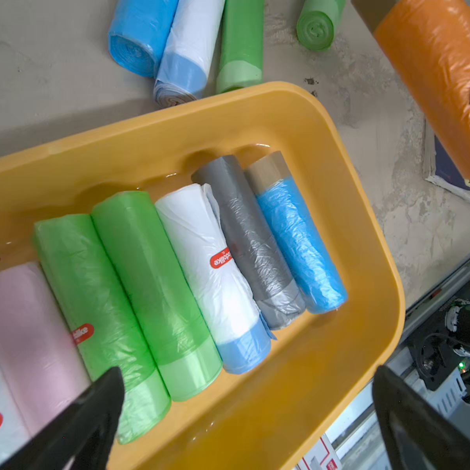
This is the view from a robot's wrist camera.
Figure out the three-component gripper-frame offset to the light green roll @ (x=239, y=74). Measure in cm. Roughly is fine.
Answer: 1 centimeter left, 10 centimeters up and 23 centimeters forward.
how far is the blue roll @ (x=143, y=18) off the gripper centerline, left or right? Measure in cm. Roughly is fine.
Answer: 9 centimeters left.
How far in front of the tool tip does the blue roll @ (x=143, y=18) sit along the tool axis, ignoring sideways offset? Measure in cm. Roughly is fine.
Answer: 21 centimeters.
